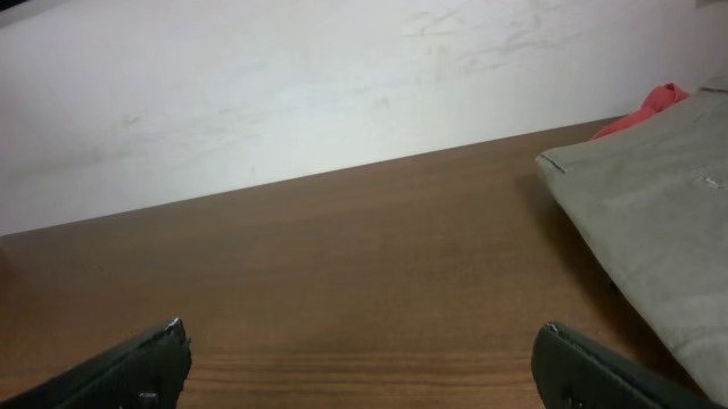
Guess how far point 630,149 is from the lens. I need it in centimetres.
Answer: Around 37.3 cm
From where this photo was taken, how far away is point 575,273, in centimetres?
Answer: Around 31.7 cm
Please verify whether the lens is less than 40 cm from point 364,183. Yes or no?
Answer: No
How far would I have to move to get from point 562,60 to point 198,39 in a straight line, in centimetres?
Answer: Around 55.7 cm
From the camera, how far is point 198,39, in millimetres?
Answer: Around 584 mm
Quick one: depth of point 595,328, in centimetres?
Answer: Around 26.7 cm
